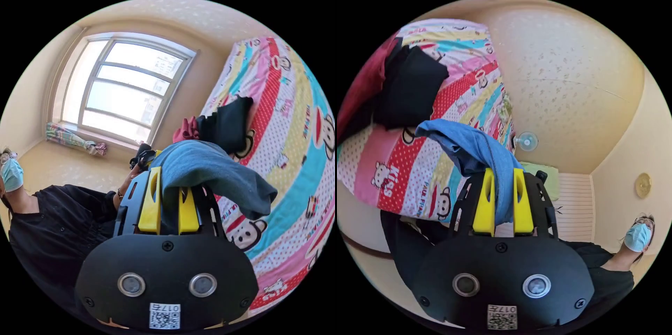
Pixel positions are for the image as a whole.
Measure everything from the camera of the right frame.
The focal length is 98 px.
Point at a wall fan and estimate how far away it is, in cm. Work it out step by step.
Pixel: (527, 141)
Endpoints: (521, 133), (534, 149)
Span in the image = √((534 − 521)² + (149 − 133)²) = 21 px
Real span ≈ 34.9 cm
Depth = focal length × real span ÷ span in the image = 98 × 34.9 ÷ 21 = 162.9 cm
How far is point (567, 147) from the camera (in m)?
1.782
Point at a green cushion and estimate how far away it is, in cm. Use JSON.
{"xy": [553, 181], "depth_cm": 232.8}
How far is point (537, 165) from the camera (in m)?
2.538
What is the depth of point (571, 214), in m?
2.099
